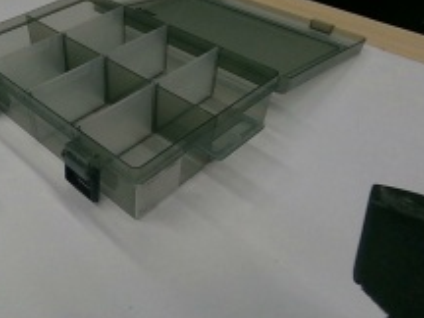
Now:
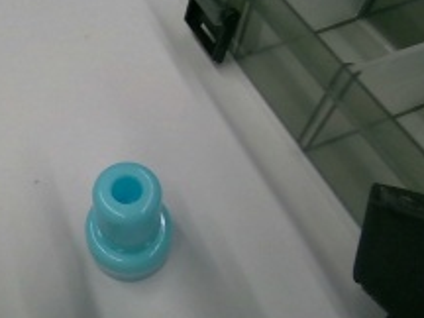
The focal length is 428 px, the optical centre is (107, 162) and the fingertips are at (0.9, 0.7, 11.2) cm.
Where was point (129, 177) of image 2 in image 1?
out of view
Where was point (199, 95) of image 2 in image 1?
out of view
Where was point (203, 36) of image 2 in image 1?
out of view
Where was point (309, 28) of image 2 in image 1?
[21, 89]
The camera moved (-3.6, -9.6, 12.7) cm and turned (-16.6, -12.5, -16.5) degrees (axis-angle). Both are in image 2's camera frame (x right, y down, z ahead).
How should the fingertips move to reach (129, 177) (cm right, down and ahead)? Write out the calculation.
Same point in image 1: out of view, so can't triangulate
Estimated depth ≈ 11.0 cm
Right of the camera = (x - centre x) * depth / focal length = (129 - 107) * 11.0 / 428 = 0.6 cm
Down from the camera = (y - centre y) * depth / focal length = (177 - 162) * 11.0 / 428 = 0.4 cm
Offset = (right, down, depth) - fingertips = (0.6, 0.4, 11.0) - (0.9, 0.7, 11.2) = (-0.3, -0.3, -0.2) cm
Would closing now pinch that exact spot? yes
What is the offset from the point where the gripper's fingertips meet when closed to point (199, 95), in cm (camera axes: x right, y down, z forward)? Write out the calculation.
Same point in image 1: out of view, so can't triangulate
Estimated depth ≈ 16.9 cm
Right of the camera = (x - centre x) * depth / focal length = (199 - 107) * 16.9 / 428 = 3.6 cm
Down from the camera = (y - centre y) * depth / focal length = (95 - 162) * 16.9 / 428 = -2.6 cm
Offset = (right, down, depth) - fingertips = (3.6, -2.6, 16.9) - (0.9, 0.7, 11.2) = (2.7, -3.3, 5.7) cm
Would closing now pinch that exact spot? no
